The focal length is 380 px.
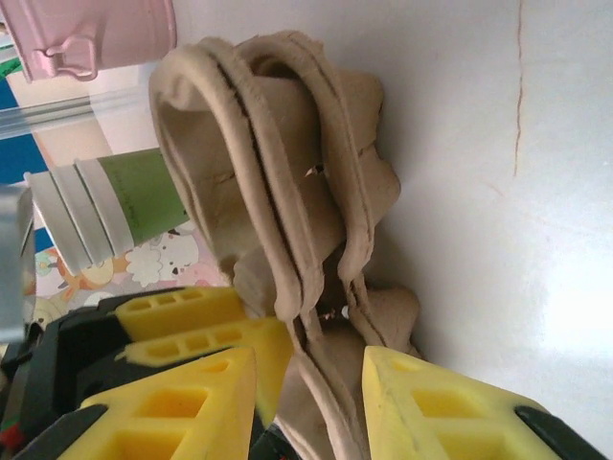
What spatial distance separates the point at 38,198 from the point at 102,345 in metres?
0.166

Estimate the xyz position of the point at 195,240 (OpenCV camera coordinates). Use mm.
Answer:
(-125, 12, 434)

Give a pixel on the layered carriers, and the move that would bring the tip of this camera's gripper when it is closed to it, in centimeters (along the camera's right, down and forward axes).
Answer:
(279, 172), offset (-0.9, -5.0, 1.3)

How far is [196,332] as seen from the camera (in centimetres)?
14.1

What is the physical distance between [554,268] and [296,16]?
0.536ft

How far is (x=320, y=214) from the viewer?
133mm

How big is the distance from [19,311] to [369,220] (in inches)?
4.32

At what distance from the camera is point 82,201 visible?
274mm

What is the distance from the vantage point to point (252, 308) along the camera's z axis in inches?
6.70

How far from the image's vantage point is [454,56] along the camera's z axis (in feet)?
0.433

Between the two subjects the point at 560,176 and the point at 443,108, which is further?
the point at 443,108

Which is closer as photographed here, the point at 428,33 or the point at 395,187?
the point at 428,33

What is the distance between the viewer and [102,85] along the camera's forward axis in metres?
0.654

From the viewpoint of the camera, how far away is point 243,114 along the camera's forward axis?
0.104m

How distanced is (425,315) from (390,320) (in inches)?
1.28

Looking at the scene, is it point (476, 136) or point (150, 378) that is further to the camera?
point (476, 136)

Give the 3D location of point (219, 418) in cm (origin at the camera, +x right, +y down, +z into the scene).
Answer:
(-1.4, 3.1, 6.1)

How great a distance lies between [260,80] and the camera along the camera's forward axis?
0.118m
